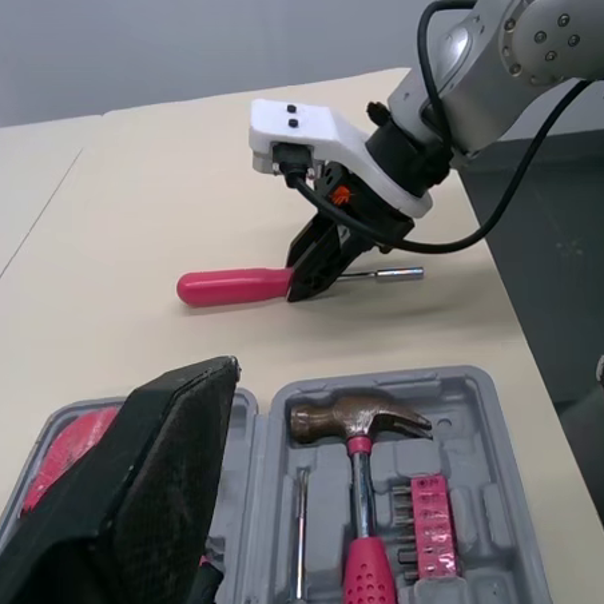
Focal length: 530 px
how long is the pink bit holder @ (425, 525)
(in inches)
1.8 in
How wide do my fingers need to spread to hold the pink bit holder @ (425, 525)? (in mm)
17 mm
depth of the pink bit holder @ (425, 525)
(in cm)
22.8 cm
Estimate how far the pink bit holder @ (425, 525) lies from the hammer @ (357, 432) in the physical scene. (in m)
0.057 m
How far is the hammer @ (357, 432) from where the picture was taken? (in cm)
26.2 cm
